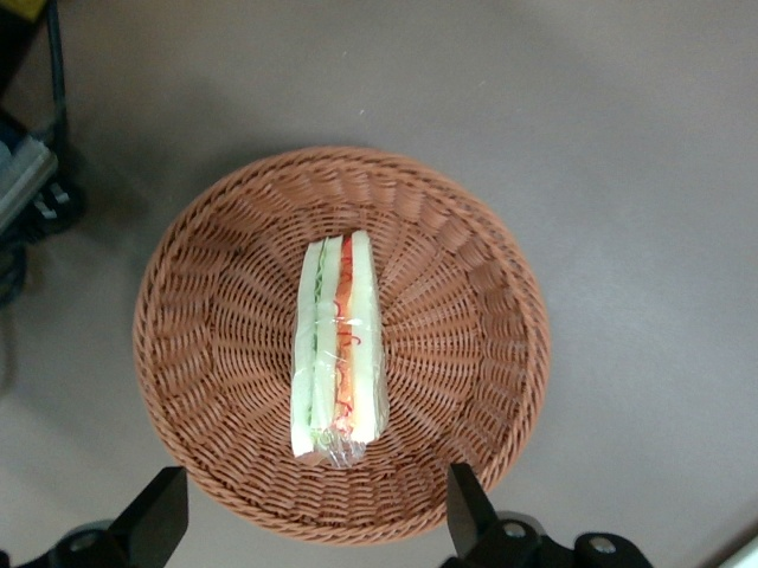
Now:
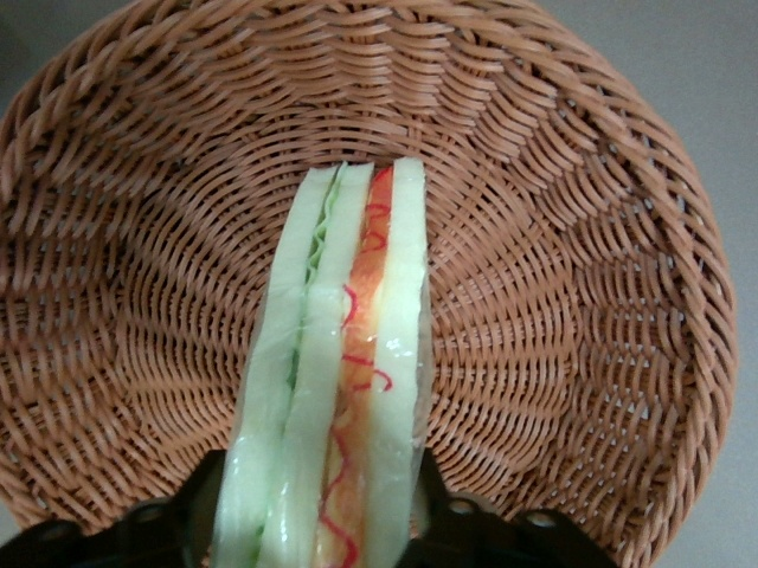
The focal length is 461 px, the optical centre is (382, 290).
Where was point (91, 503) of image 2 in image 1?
[213, 451]
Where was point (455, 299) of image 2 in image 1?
[400, 301]
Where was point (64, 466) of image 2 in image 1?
[196, 430]
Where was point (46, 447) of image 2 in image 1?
[186, 420]
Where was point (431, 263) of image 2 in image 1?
[382, 283]
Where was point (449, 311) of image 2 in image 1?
[398, 308]
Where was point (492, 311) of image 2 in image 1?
[422, 305]
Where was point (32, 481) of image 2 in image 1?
[182, 438]
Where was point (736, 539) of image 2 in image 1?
[607, 424]
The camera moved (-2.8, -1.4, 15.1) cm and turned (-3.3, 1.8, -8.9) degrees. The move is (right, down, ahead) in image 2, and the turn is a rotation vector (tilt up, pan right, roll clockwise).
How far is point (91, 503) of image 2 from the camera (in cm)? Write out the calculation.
In image 1: (213, 451)
Lens distortion: small
Corrected for the turn = (213, 451) rotated by (3.3, -1.8, 8.9) degrees = (179, 395)
Parallax in y = 395 - 503 = -108 px
Pixels from centre = 395 - 290 = 105 px
Depth = (focal length · move down - pixels from centre · move ahead) / parallax = (461 · (-1.4) - 105 · 15.1) / (-108) = (-645.4 - 1585.5) / (-108) = -2230.9 / (-108) = 20.7 cm
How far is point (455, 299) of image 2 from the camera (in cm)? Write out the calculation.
In image 1: (400, 301)
Lens distortion: small
Corrected for the turn = (400, 301) rotated by (3.3, -1.8, 8.9) degrees = (386, 276)
Parallax in x = 386 - 455 = -69 px
Pixels from centre = 386 - 382 = 4 px
Depth = (focal length · move right - pixels from centre · move ahead) / parallax = (461 · (-2.8) - 4 · 15.1) / (-69) = (-1290.8 - 60.4) / (-69) = -1351.2 / (-69) = 19.6 cm
